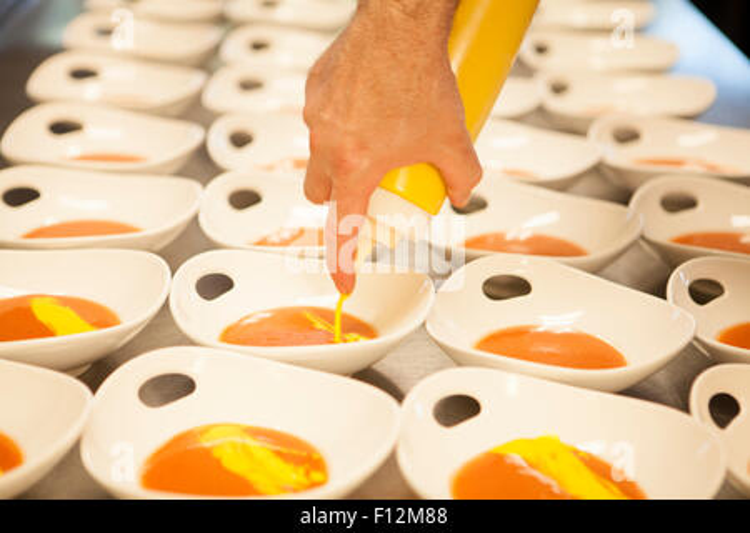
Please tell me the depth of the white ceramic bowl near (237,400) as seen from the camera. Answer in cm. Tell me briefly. Approximately 79.1 cm.
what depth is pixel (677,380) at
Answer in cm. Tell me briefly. Roughly 85.2 cm from the viewpoint.
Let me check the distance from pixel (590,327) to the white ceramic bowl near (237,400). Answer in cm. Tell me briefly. Around 27.2 cm, point to point.
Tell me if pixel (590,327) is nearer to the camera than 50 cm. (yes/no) No.
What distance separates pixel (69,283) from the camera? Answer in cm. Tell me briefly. Looks like 92.0 cm.
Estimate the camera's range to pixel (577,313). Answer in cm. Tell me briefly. Its depth is about 90.3 cm.
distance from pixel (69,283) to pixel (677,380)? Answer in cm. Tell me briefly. Straight line: 45.3 cm.
